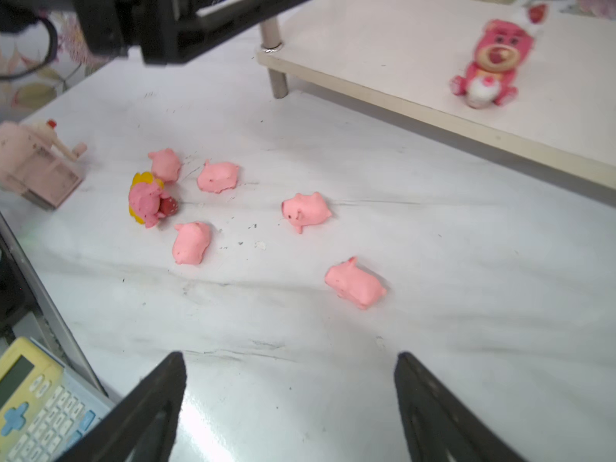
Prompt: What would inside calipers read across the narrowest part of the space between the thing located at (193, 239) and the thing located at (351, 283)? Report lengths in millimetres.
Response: 127

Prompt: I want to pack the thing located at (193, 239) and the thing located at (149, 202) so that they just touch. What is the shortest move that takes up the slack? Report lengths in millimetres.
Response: 33

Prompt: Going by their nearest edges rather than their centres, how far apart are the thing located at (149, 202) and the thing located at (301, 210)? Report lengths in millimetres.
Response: 128

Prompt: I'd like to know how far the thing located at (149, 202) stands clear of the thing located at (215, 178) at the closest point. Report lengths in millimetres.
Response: 32

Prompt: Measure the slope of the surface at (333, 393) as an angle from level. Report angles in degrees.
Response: 0

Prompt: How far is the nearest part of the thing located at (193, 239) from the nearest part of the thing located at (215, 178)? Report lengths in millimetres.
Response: 45

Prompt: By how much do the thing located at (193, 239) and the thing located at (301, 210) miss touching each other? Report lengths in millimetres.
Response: 80

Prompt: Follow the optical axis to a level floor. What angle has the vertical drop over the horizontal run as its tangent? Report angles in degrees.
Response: 62

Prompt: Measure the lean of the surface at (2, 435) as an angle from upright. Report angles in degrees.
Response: 86

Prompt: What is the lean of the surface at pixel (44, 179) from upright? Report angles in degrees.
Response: 1

